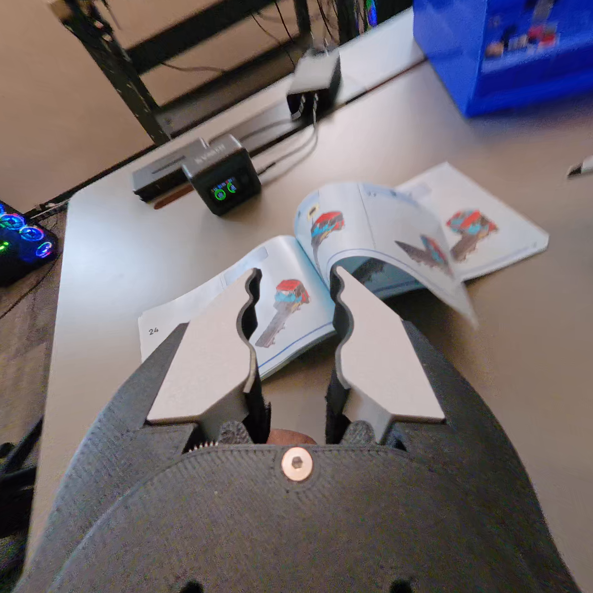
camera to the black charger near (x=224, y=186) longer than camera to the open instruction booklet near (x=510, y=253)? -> Yep.
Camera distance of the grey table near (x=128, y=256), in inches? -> 13.1 in.
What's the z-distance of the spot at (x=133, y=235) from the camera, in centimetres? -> 35.4 cm.
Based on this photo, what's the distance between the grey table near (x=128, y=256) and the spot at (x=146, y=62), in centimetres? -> 190.2 cm.
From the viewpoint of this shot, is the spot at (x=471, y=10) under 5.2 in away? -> Nope.
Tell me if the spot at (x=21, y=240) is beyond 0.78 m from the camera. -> Yep.
